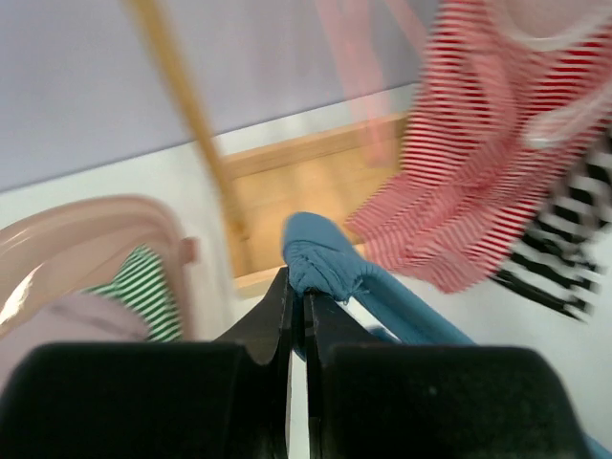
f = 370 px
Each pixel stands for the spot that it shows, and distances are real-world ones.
The spot at (x=542, y=337) and the spot at (x=112, y=345) sit about 59.0 centimeters from each other.
The spot at (x=271, y=142) and the spot at (x=132, y=179) sit about 26.5 centimeters from each other.
The spot at (x=425, y=218) and the spot at (x=26, y=350) sit about 52.7 centimeters from each other.
From the lens, the spot at (x=112, y=345) is about 3.4 centimeters away.
The spot at (x=265, y=365) has a depth from the camera of 4.1 centimeters.
The spot at (x=26, y=350) has a depth from the camera of 43.4 centimeters.
